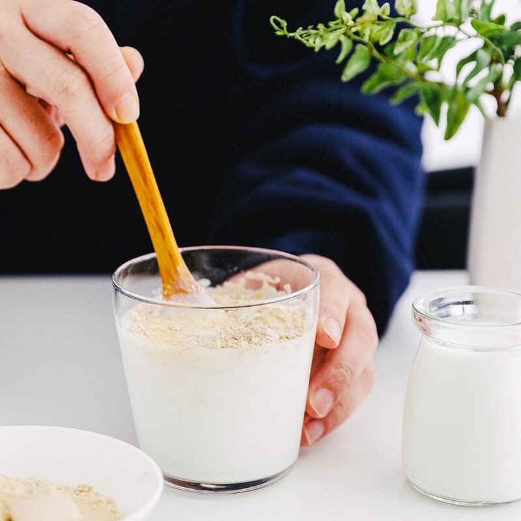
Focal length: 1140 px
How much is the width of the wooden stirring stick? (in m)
0.010 m

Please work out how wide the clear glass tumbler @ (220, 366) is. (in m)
0.074 m

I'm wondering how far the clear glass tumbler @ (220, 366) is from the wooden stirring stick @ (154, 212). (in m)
0.088 m

